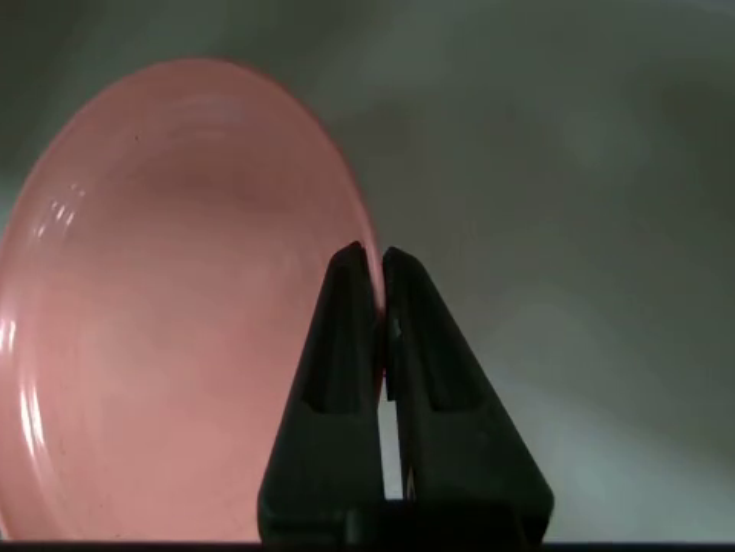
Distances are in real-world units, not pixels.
Euclidean distance the point at (666,128) to the point at (39,437)	32.8 cm
distance from camera to the point at (143,192)	17.0 cm
farthest of the point at (666,128) and the point at (493,250)	the point at (666,128)
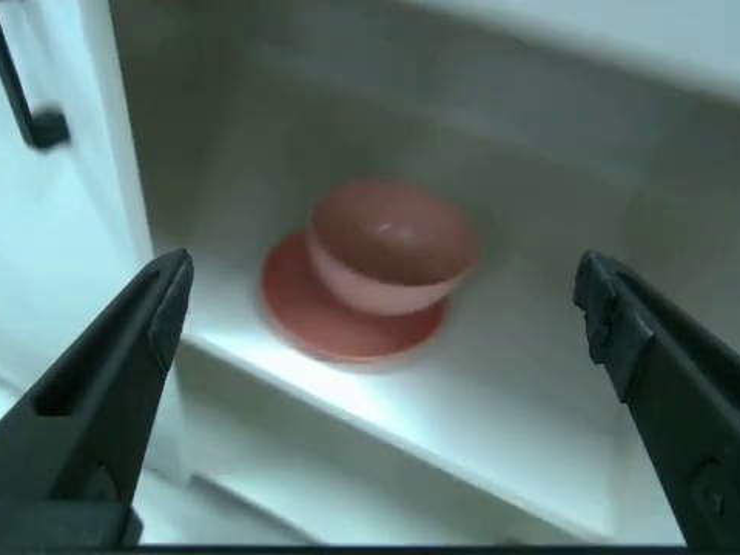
Euclidean distance the point at (133,318) to the point at (233,262)	35.4 cm
distance from camera to the point at (381,165)	55.6 cm
farthest of the point at (179,110) and the point at (449,333)	the point at (179,110)
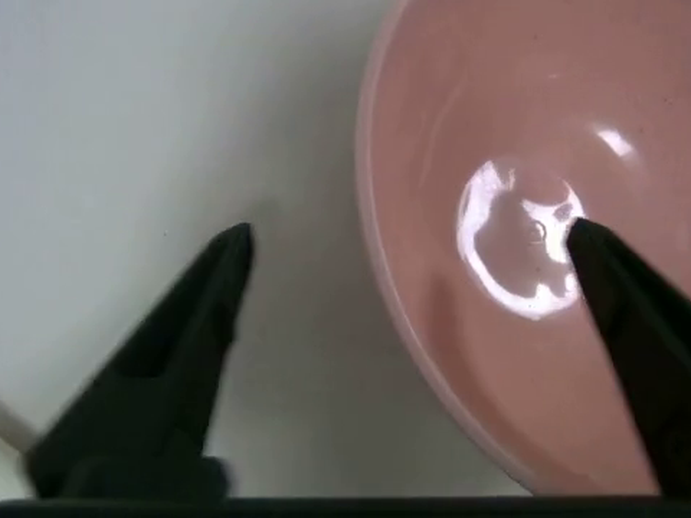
Euclidean distance the point at (55,485) to the point at (166,59)	13.0 cm
distance from camera to the point at (74,72)	14.9 cm
farthest of the point at (102,442) and the point at (114,38)	the point at (114,38)
